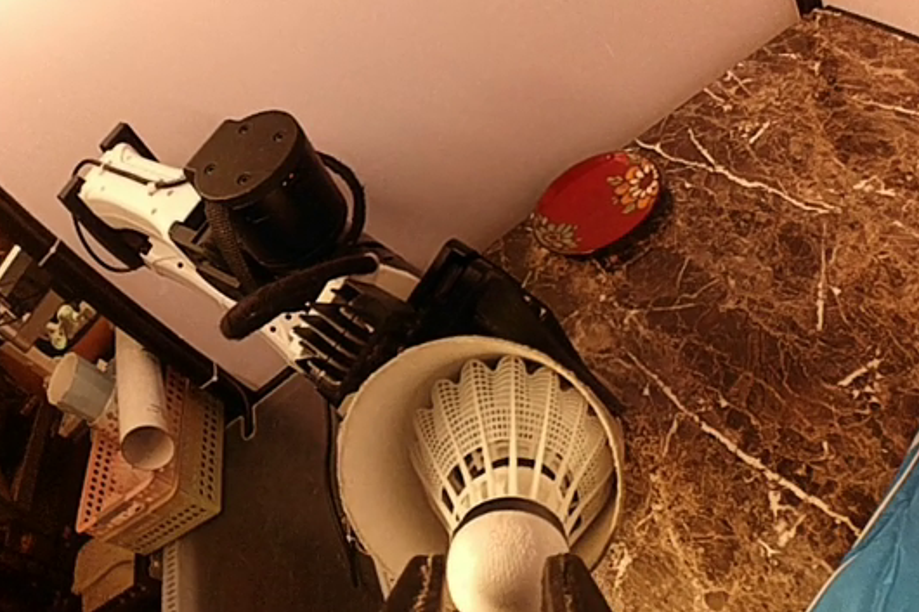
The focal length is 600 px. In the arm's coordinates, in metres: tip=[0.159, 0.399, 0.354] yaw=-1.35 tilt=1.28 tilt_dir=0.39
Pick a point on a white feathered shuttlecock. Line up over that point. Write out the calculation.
White feathered shuttlecock: at (508, 467)
Spot straight below the gripper: (499, 580)
Offset right in the image ≈ -0.004 m
Offset up in the image ≈ 0.031 m
Image right, in the arm's axes = (cos(yaw), sin(yaw)) = (cos(-1.35), sin(-1.35)) = (0.219, -0.976)
Image up, in the arm's axes = (-sin(yaw), cos(yaw)) = (0.976, 0.219)
Move = offset right × image right + offset up × image up = -0.004 × (0.219, -0.976) + 0.031 × (0.976, 0.219) = (0.029, 0.011) m
Goal = tip + move = (0.159, 0.399) + (0.029, 0.011) = (0.188, 0.410) m
Distance to move = √(0.029² + 0.011²) = 0.031 m
Already lined up (within 0.02 m)? 0.031 ≥ 0.02, so no
